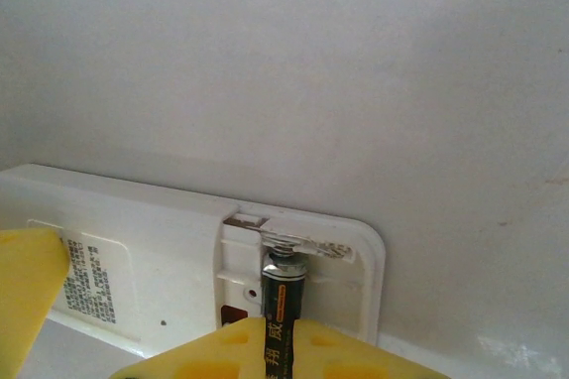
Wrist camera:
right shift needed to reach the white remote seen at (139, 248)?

No

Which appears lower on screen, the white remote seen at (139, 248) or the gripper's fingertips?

The gripper's fingertips

